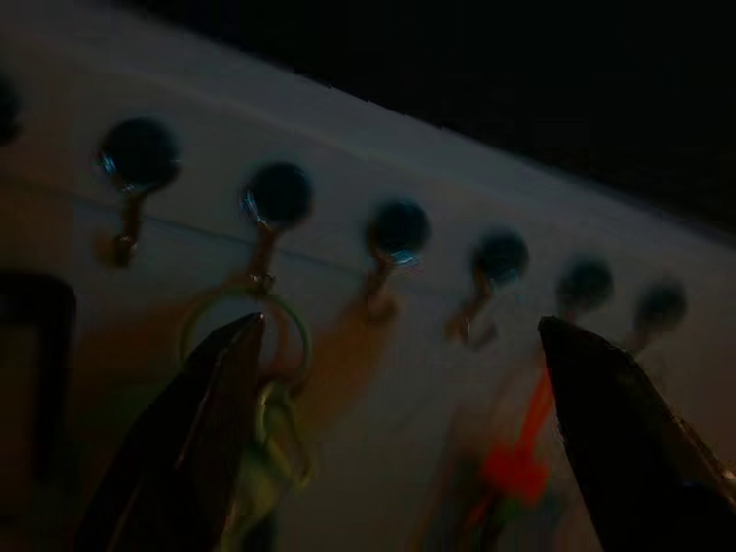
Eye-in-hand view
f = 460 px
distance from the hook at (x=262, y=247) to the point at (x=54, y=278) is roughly 2.5 inches
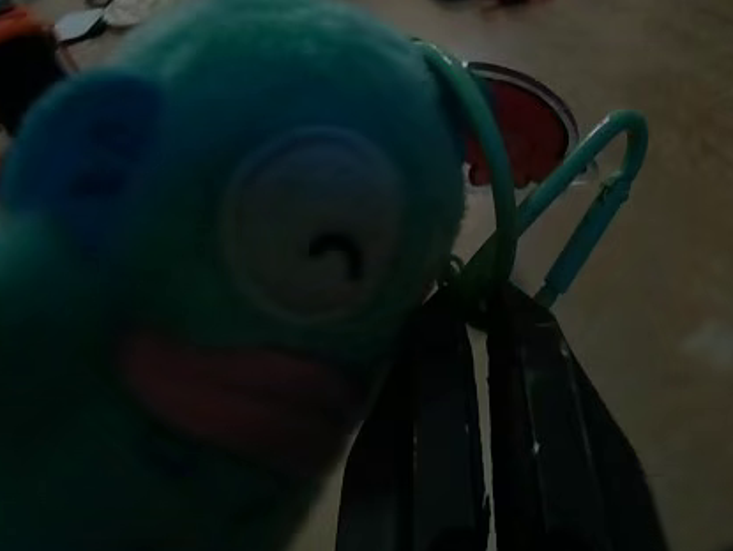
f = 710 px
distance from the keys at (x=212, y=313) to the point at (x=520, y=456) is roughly 1.5 inches
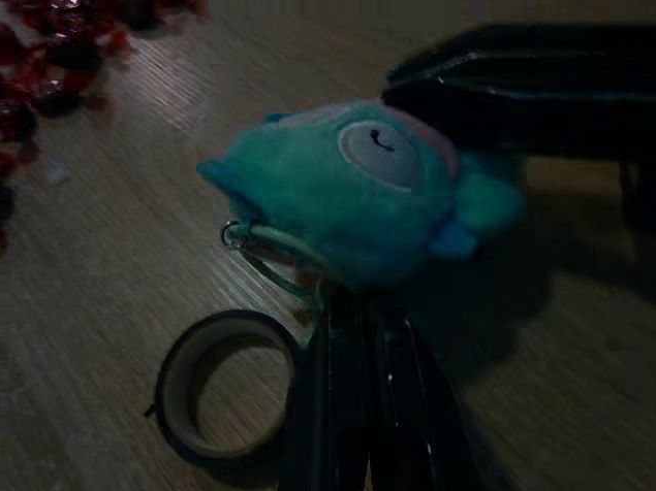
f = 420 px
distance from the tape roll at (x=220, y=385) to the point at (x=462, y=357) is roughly 2.9 inches
